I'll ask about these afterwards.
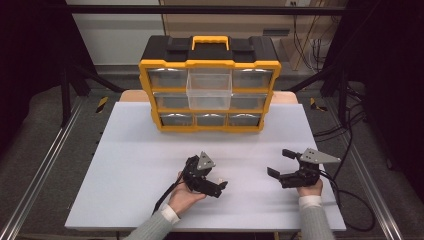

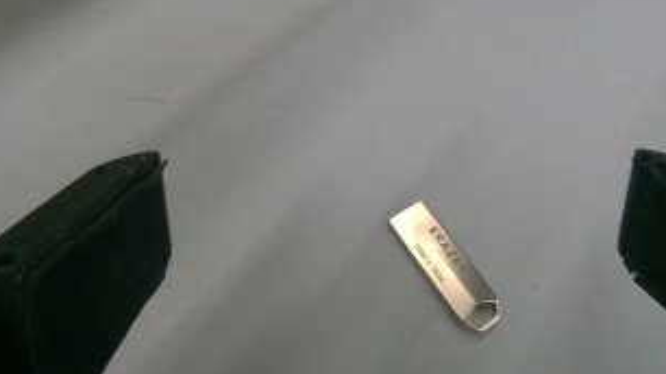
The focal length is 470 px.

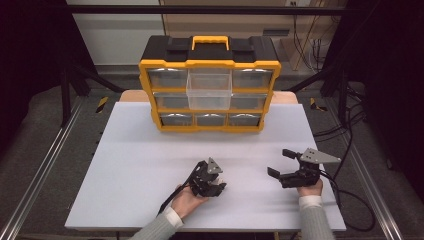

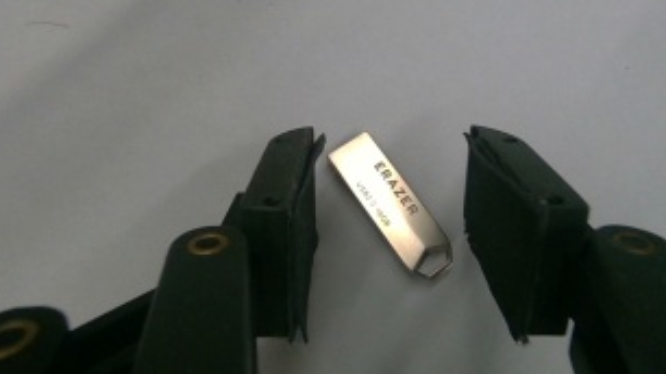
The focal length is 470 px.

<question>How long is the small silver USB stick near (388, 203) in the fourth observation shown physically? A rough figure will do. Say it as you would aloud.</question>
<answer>four centimetres</answer>
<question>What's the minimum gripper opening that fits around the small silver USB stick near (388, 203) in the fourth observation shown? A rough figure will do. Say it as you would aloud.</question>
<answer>one centimetre</answer>
